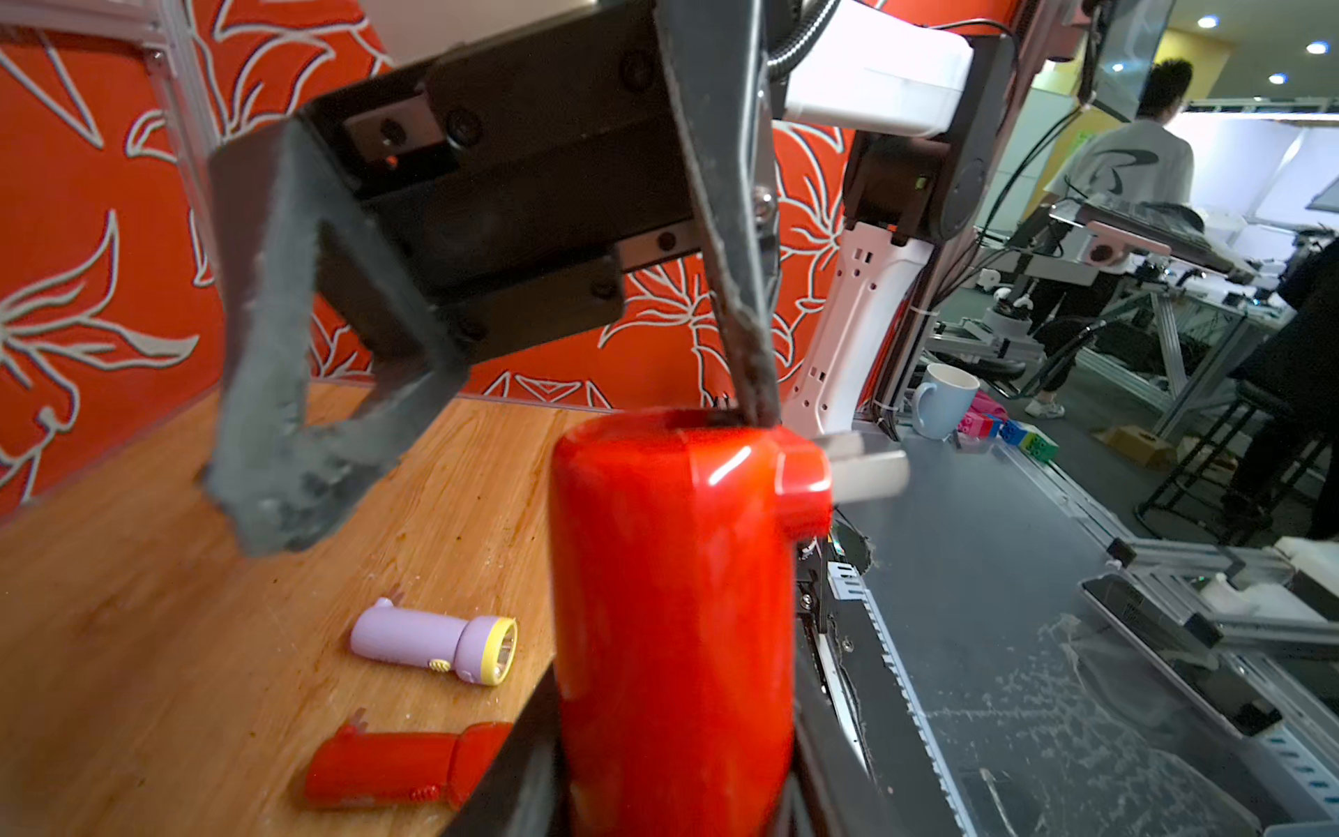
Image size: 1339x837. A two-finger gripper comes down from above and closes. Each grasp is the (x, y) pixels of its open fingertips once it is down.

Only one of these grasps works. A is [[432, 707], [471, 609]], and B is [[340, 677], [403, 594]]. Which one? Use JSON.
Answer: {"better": "A", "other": "off_balance"}

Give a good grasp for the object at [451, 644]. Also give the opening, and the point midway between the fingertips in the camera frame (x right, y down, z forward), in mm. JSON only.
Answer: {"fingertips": [[418, 703], [464, 610]], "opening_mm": 77, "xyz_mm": [-191, 190, 383]}

